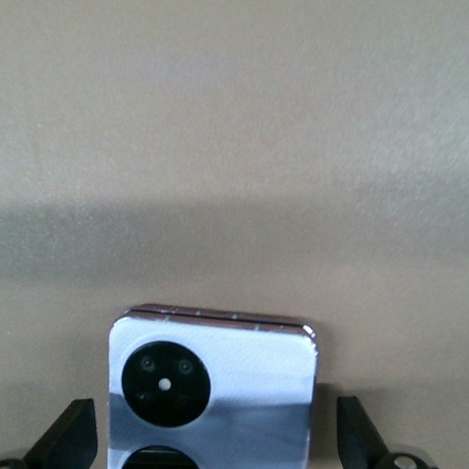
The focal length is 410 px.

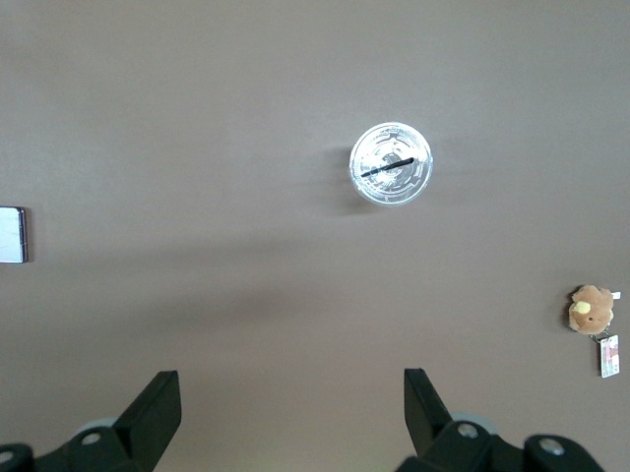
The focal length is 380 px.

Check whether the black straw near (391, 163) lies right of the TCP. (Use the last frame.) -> yes
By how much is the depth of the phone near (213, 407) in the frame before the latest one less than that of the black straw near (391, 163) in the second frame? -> 31.3 centimeters
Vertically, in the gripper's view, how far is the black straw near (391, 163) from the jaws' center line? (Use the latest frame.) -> up 11.3 centimeters
